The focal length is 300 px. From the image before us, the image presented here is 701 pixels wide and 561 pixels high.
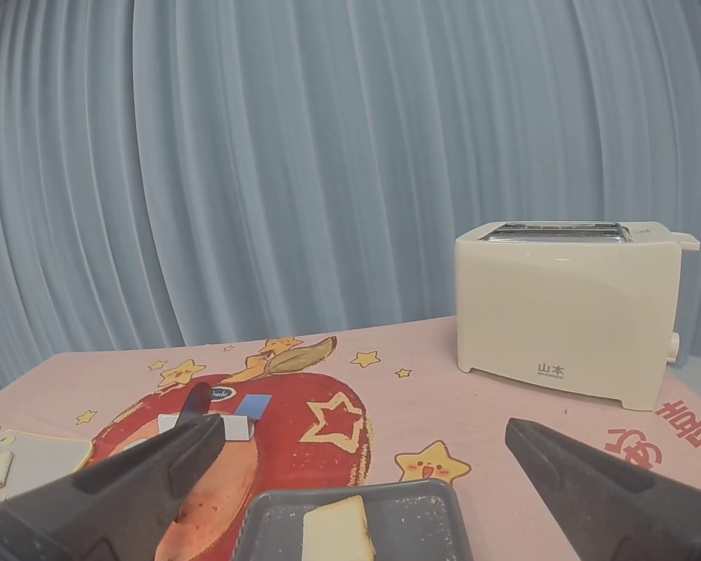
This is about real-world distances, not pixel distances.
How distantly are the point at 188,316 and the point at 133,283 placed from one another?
0.30m

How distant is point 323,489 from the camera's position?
0.21m

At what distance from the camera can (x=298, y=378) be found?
399mm

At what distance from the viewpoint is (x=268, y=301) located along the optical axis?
106.7 cm

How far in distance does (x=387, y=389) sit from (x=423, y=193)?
72.1 centimetres

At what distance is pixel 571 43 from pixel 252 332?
1567 mm

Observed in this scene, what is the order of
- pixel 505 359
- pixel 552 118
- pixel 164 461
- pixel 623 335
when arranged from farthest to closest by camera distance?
pixel 552 118 → pixel 505 359 → pixel 623 335 → pixel 164 461

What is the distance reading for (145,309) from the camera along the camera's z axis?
110.7cm

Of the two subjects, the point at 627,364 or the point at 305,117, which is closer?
the point at 627,364

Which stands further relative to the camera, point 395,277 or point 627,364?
point 395,277

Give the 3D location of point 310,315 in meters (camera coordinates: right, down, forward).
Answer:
(-0.144, 0.125, 1.058)

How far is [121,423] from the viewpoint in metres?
0.33

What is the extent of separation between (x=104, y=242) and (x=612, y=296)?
1477 mm

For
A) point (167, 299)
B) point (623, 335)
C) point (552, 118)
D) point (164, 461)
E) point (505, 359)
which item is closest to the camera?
point (164, 461)

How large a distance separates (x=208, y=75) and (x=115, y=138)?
44.2 centimetres

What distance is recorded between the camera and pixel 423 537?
164 mm

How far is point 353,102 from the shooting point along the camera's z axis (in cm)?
83.8

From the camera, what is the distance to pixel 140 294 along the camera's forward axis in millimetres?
1088

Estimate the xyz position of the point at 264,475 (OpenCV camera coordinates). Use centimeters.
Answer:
(-8.1, 18.0, 24.4)

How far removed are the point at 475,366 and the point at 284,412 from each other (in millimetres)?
229

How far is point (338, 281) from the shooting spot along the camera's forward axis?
995mm

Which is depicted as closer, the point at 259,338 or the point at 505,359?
the point at 505,359

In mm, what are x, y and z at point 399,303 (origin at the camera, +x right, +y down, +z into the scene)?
(165, 79, 1003)
